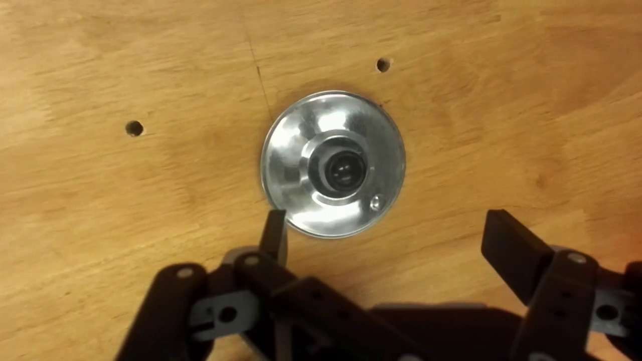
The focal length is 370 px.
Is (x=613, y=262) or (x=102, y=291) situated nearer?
(x=102, y=291)

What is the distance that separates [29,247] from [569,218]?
377 mm

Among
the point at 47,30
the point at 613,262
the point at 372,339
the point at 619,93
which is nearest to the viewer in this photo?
the point at 372,339

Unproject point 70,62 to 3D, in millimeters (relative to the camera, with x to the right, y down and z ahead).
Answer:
(-143, -68, 209)

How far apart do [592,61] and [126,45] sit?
32.0 centimetres

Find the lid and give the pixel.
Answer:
(289, 173)

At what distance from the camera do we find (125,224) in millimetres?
228

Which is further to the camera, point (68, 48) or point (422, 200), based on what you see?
point (422, 200)

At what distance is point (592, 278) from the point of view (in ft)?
0.348

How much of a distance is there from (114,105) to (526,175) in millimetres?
286

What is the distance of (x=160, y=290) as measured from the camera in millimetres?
98

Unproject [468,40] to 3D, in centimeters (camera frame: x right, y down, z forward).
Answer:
(10.0, -9.7, 25.2)

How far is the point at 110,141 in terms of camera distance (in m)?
0.220

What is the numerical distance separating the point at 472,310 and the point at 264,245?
0.219 ft

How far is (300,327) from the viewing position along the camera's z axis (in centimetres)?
8.9

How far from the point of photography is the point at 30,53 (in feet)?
0.672

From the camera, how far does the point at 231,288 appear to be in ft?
0.358

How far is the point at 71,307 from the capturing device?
0.229 meters
